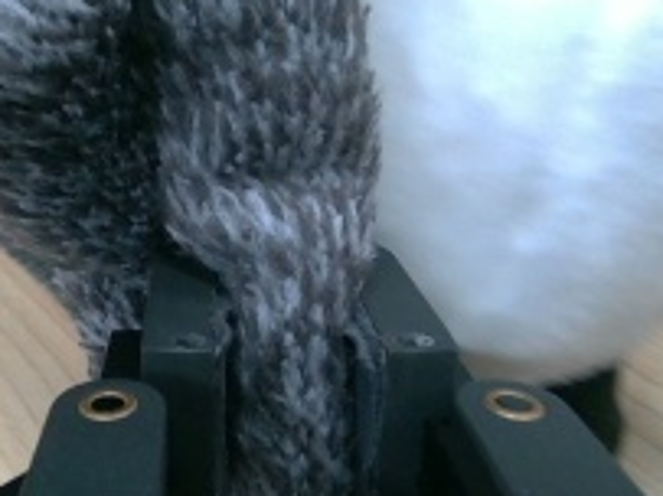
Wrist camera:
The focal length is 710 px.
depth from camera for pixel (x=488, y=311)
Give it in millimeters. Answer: 109
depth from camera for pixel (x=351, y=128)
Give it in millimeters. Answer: 86
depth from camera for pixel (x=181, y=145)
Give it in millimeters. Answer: 85
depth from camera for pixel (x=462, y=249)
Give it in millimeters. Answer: 105
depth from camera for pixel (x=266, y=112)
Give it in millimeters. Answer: 83
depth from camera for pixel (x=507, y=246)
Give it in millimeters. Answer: 105
